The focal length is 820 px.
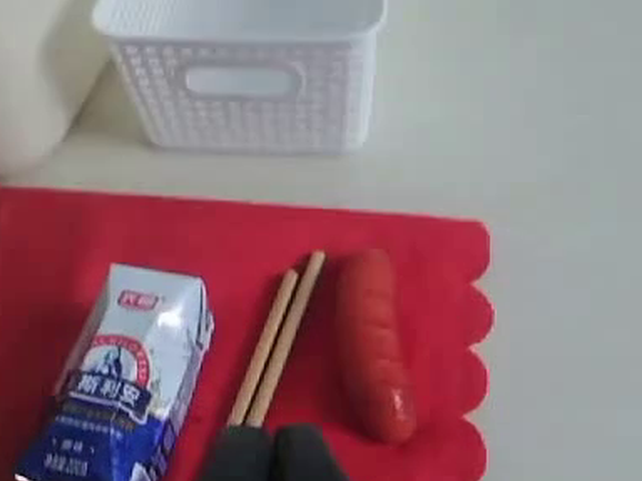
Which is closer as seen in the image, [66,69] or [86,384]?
[86,384]

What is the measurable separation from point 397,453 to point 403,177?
0.530ft

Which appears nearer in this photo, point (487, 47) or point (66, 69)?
point (66, 69)

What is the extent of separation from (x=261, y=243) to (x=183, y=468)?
0.399 feet

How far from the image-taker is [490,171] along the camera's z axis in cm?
45.4

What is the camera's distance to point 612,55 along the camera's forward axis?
508mm

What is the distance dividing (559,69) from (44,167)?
307 millimetres

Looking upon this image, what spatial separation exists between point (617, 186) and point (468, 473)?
0.602 feet

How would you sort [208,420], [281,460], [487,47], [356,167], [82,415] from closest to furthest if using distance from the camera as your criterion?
1. [281,460]
2. [82,415]
3. [208,420]
4. [356,167]
5. [487,47]

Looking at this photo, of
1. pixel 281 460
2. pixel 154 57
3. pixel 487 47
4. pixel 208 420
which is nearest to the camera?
pixel 281 460

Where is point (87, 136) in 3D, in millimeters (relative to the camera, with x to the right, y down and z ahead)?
(-139, -62, 484)

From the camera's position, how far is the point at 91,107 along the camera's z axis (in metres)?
0.50

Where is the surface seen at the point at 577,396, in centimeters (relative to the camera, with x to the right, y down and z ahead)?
(11.2, 6.9, 37.0)

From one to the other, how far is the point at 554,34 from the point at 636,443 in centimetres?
27.0

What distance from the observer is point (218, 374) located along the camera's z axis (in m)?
0.38

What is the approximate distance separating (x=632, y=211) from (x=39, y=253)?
0.30 m

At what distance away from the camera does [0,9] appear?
0.39m

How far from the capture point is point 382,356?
0.35m

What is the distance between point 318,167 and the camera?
46.1cm

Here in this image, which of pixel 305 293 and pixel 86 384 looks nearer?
pixel 86 384

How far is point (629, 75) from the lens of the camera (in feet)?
1.63

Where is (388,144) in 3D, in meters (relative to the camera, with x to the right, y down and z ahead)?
(0.038, -0.054, 0.469)

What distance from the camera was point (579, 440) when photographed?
0.36 meters
